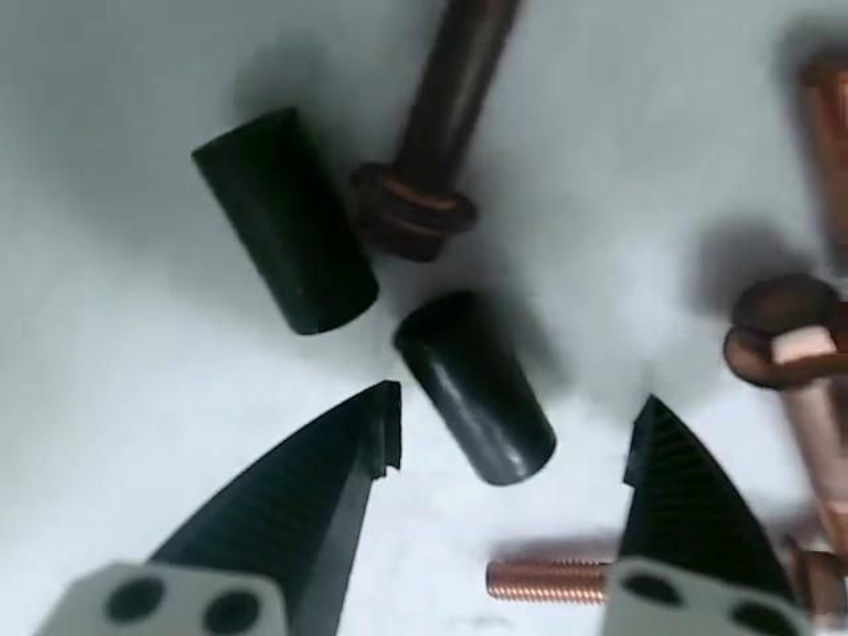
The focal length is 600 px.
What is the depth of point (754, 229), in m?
0.105
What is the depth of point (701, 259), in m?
0.109
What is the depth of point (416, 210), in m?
0.097
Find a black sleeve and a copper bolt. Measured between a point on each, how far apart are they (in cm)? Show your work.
Black sleeve: pixel (475, 384), depth ≈ 11.0 cm
Copper bolt: pixel (432, 121), depth ≈ 9.3 cm
Offset in the image plane ≈ 4.4 cm
Depth offset = 11.0 - 9.3 = 1.7 cm
Straight-line distance = √(offset in the image plane² + depth offset²) = √(4.4² + 1.7²) = 4.7 cm
